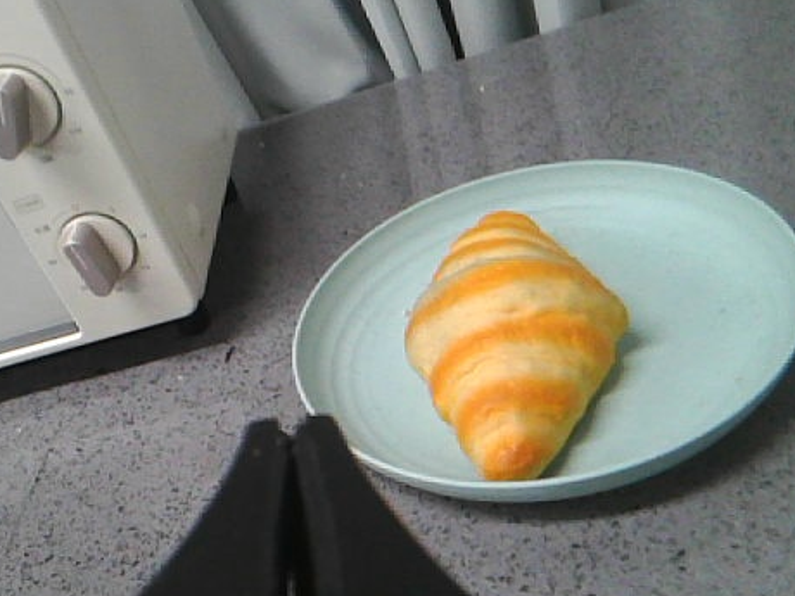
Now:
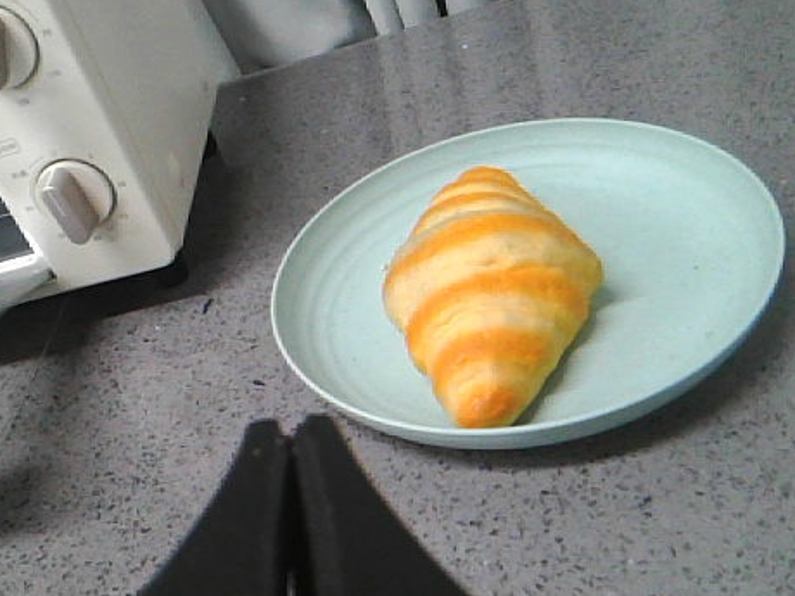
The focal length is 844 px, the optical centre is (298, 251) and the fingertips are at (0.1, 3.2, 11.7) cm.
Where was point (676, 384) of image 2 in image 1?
[707, 433]
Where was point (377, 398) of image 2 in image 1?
[402, 449]
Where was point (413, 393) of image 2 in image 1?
[439, 444]
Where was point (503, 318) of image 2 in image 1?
[528, 367]
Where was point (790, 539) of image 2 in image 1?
out of view
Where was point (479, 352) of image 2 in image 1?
[504, 402]
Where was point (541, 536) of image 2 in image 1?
[573, 592]
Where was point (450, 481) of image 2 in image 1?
[477, 535]
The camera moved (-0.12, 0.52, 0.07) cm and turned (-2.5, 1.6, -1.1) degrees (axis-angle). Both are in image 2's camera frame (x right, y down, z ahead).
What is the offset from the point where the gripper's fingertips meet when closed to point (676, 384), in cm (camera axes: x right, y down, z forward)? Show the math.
In image 1: (707, 433)
Lens distortion: small
With the camera's turn undone = (707, 433) rotated by (2.5, -1.6, 1.1) degrees = (672, 400)
Parallax in y = 400 - 384 = 16 px
Pixels from centre = 400 - 251 = 149 px
Depth = (focal length * move down - pixels from centre * move ahead) / parallax = (844 * 0.52 - 149 * 0.07) / 16 = (438.88 - 10.43) / 16 = 428.45 / 16 = 26.8 cm
Right of the camera = (x - centre x) * depth / focal length = (676 - 298) * 26.8 / 844 = 12.0 cm
Down from the camera = (y - centre y) * depth / focal length = (384 - 251) * 26.8 / 844 = 4.2 cm
From the fingertips = (right, down, depth) - fingertips = (12.0, 4.2, 26.8) - (0.1, 3.2, 11.7) = (11.9, 1.0, 15.1) cm
Between the fingers? no
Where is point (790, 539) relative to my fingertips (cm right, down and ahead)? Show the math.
In image 1: out of view, so can't triangulate
Depth by eye: about 24.2 cm
Right of the camera: about 13.9 cm
Down from the camera: about 8.2 cm
From the fingertips = (right, down, depth) - fingertips = (13.9, 8.2, 24.2) - (0.1, 3.2, 11.7) = (13.8, 5.0, 12.5) cm
Between the fingers? no
